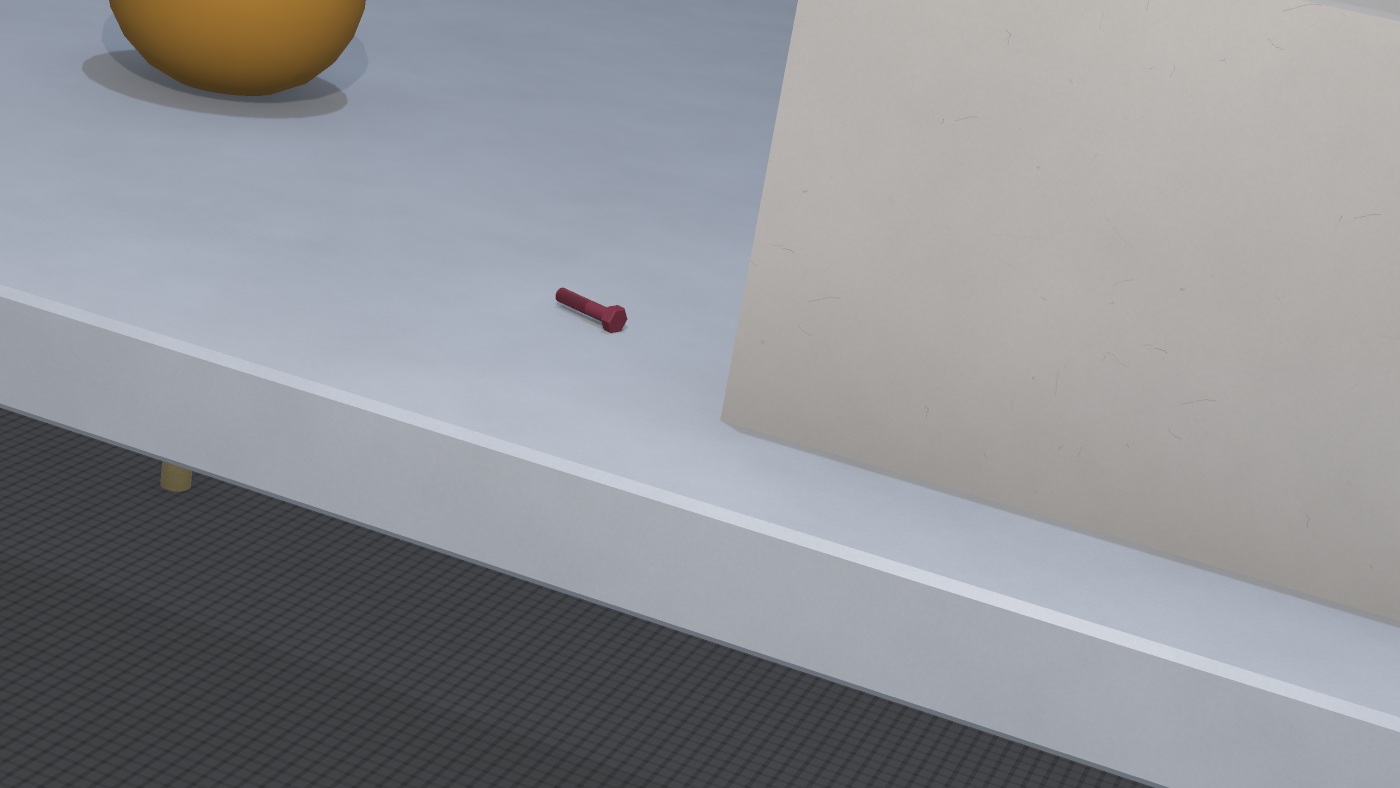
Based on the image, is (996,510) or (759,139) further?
(759,139)

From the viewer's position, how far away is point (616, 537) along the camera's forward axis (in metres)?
0.462

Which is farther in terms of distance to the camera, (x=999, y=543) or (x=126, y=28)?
(x=126, y=28)

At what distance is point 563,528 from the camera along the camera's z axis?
466 mm

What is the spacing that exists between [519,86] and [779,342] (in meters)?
0.333

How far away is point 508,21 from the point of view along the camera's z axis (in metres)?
0.913

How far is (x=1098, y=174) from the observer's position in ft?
1.500

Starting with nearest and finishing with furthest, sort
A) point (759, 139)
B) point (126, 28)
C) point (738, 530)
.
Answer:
point (738, 530)
point (126, 28)
point (759, 139)

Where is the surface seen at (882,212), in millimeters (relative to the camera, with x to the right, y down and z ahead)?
(40, -39, 476)

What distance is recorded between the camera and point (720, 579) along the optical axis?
0.456m

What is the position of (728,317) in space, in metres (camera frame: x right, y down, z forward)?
(0.008, -0.020, 0.578)

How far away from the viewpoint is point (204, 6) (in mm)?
670

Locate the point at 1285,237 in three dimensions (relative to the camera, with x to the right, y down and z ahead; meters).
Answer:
(0.119, -0.032, 0.447)

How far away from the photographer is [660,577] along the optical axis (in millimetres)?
461

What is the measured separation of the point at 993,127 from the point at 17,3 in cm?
45.4

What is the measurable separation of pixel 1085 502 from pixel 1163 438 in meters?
0.023

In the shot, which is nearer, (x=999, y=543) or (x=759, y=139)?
(x=999, y=543)

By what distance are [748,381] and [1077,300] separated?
7.8 cm

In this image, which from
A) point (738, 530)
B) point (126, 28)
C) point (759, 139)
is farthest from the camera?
point (759, 139)

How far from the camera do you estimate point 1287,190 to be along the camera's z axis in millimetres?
444

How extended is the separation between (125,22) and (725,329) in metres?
0.244

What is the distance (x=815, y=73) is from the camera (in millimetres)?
474
